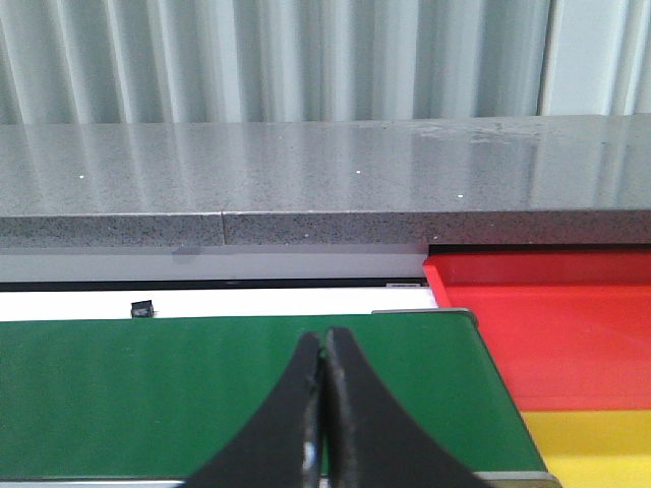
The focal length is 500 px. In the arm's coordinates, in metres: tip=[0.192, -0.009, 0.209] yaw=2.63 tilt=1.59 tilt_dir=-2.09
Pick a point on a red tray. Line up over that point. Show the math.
Red tray: pixel (564, 315)
Spot straight below the gripper: below the picture
Offset right in the picture ≈ 0.218 m
Offset up in the picture ≈ 0.338 m
Picture right, in the arm's axes = (cos(yaw), sin(yaw)) = (cos(2.63), sin(2.63)) = (-0.872, 0.490)
Picture up, in the arm's axes = (-sin(yaw), cos(yaw)) = (-0.490, -0.872)
Move = offset right * picture right + offset up * picture up = 0.218 * (-0.872, 0.490) + 0.338 * (-0.490, -0.872) = (-0.356, -0.188) m
New position = tip + move = (0.192, -0.009) + (-0.356, -0.188) = (-0.164, -0.197) m
Distance to move = sqrt((-0.356)^2 + (-0.188)^2) = 0.403 m
Lined up before moving (within 0.02 m)? 0.403 >= 0.02, so no
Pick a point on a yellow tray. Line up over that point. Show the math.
Yellow tray: pixel (593, 449)
Spot straight below the gripper: below the picture
Offset right in the picture ≈ 0.160 m
Offset up in the picture ≈ 0.165 m
Picture right, in the arm's axes = (cos(yaw), sin(yaw)) = (cos(2.63), sin(2.63)) = (-0.872, 0.490)
Picture up, in the arm's axes = (-sin(yaw), cos(yaw)) = (-0.490, -0.872)
Move = offset right * picture right + offset up * picture up = 0.160 * (-0.872, 0.490) + 0.165 * (-0.490, -0.872) = (-0.220, -0.065) m
New position = tip + move = (0.192, -0.009) + (-0.220, -0.065) = (-0.028, -0.074) m
Distance to move = sqrt((-0.220)^2 + (-0.065)^2) = 0.229 m
Lined up before moving (within 0.02 m)? 0.229 >= 0.02, so no
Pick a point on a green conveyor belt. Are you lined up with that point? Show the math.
Green conveyor belt: pixel (107, 399)
Spot straight below the gripper: below the picture
Offset right in the picture ≈ -0.140 m
Offset up in the picture ≈ 0.151 m
Picture right, in the arm's axes = (cos(yaw), sin(yaw)) = (cos(2.63), sin(2.63)) = (-0.872, 0.490)
Picture up, in the arm's axes = (-sin(yaw), cos(yaw)) = (-0.490, -0.872)
Move = offset right * picture right + offset up * picture up = -0.140 * (-0.872, 0.490) + 0.151 * (-0.490, -0.872) = (0.048, -0.200) m
New position = tip + move = (0.192, -0.009) + (0.048, -0.200) = (0.240, -0.209) m
Distance to move = sqrt(0.048^2 + (-0.200)^2) = 0.206 m
Lined up (within 0.02 m)? 0.206 >= 0.02, so no
